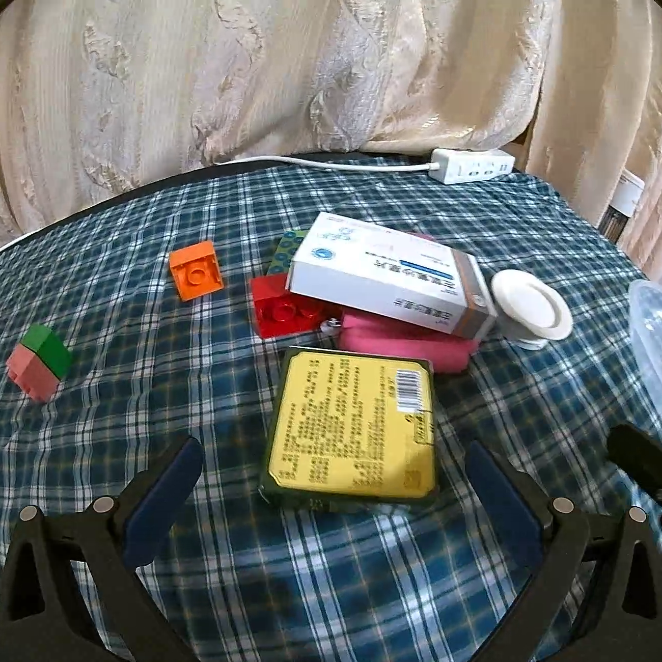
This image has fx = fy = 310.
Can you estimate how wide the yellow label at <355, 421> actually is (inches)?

2.4 inches.

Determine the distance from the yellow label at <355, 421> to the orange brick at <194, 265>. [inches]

5.8 inches.

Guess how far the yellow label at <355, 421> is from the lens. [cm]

11.6 centimetres.

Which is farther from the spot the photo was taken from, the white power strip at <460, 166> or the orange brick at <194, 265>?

The white power strip.

